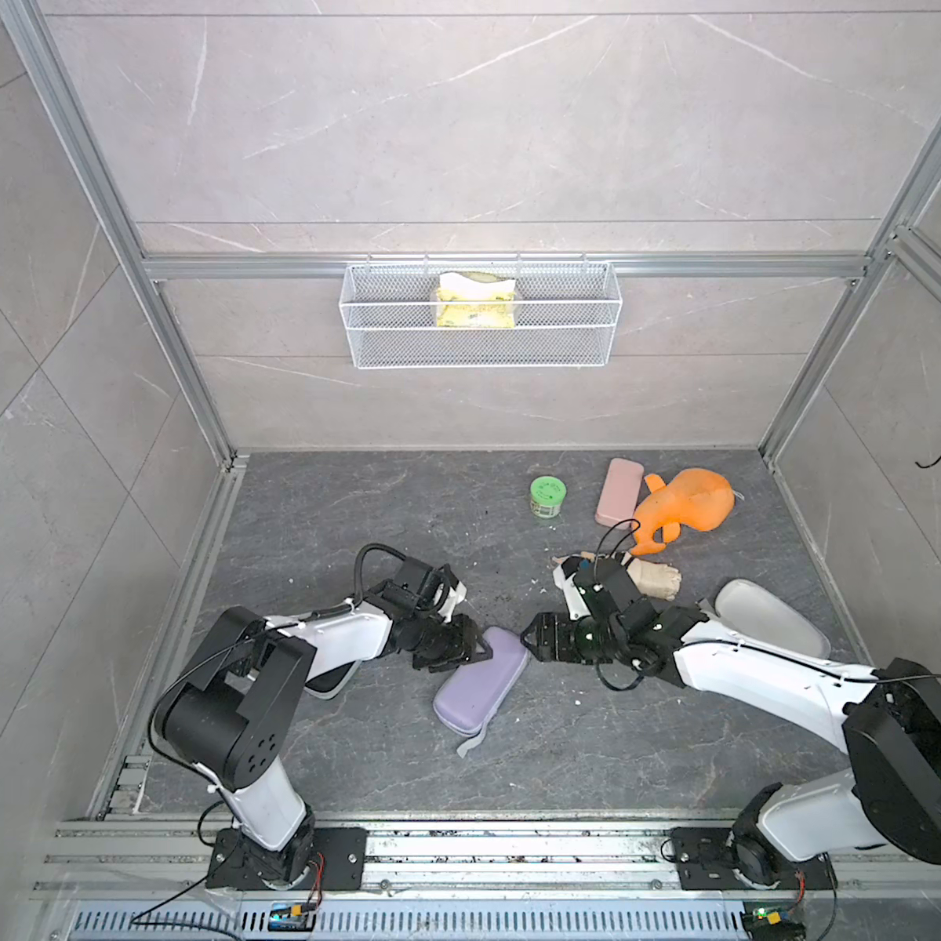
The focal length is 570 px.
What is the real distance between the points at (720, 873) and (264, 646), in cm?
65.7
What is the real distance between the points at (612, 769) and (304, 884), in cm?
44.1
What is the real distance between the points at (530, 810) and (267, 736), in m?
0.478
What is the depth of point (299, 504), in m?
1.148
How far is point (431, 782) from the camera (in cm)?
81.8
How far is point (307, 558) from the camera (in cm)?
106.3
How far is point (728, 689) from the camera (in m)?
0.575
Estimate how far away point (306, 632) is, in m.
0.540
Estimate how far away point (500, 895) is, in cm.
72.9
